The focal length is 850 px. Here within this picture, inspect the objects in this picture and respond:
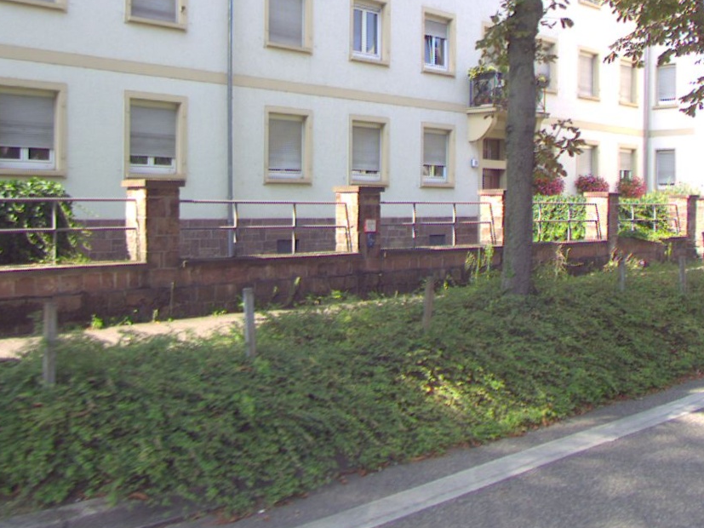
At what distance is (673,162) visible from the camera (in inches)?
1248

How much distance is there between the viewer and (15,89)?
48.1ft

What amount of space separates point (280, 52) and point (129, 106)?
4.21 m

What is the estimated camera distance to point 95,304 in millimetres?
9285

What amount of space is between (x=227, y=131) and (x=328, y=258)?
6940 millimetres

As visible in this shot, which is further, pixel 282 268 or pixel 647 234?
pixel 647 234

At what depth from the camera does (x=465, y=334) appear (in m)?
6.92

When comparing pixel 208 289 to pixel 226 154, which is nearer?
pixel 208 289

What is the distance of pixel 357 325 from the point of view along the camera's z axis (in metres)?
6.75

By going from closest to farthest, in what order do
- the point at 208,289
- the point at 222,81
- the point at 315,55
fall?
the point at 208,289 < the point at 222,81 < the point at 315,55

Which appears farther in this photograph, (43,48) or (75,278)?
(43,48)

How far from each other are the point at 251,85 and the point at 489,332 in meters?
12.7

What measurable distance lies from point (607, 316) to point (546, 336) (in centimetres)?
132

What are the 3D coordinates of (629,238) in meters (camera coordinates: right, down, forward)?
(5.63, -0.52, 18.00)

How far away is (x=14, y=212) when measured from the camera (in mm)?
9136

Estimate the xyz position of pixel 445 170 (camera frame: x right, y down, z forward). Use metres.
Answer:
(2.56, -2.50, 23.71)

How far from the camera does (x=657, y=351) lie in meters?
8.00

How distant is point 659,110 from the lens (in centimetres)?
3169

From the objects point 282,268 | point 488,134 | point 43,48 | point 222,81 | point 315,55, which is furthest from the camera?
point 488,134

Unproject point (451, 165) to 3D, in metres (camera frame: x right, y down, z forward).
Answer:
(2.71, -2.64, 23.67)

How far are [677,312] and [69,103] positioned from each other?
11.1m

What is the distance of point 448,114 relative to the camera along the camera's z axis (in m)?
23.3

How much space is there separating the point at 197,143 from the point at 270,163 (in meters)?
2.17
